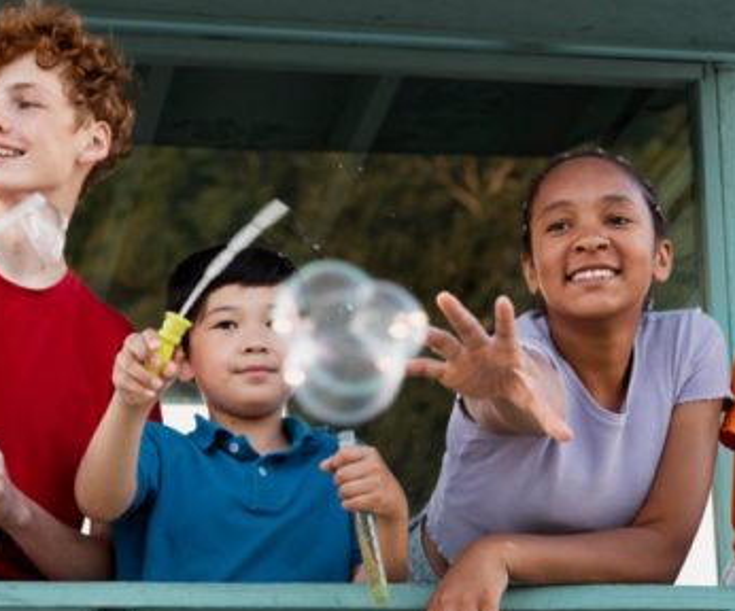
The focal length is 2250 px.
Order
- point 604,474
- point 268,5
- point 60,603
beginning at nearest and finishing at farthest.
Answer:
point 60,603, point 604,474, point 268,5

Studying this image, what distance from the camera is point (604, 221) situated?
392cm

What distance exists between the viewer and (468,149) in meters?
6.21

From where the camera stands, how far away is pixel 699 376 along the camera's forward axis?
3.78 m

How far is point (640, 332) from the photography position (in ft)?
12.7

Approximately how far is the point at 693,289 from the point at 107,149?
2440mm

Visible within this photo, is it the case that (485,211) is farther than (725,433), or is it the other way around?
(485,211)

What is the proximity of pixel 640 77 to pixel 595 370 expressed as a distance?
2579 mm

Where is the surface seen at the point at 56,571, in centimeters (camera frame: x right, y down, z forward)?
(-50, 43, 362)

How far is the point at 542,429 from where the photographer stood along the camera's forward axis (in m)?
3.50

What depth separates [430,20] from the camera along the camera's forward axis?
609 centimetres

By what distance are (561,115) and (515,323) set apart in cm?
290

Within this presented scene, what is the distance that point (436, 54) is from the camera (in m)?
6.21

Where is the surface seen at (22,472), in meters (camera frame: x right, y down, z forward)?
(-0.57, 0.28, 3.75)

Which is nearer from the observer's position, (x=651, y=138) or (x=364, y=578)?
(x=364, y=578)

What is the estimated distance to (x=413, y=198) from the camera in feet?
20.3

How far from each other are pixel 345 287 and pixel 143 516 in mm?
515

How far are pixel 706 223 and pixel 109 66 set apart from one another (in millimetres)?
2471

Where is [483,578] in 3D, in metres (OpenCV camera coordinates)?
(0.17, 0.39, 3.21)

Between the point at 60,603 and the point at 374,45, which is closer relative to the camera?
the point at 60,603

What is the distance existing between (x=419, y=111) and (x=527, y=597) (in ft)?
10.2

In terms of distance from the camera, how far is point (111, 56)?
4.24m

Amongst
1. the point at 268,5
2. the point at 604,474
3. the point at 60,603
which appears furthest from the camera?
the point at 268,5
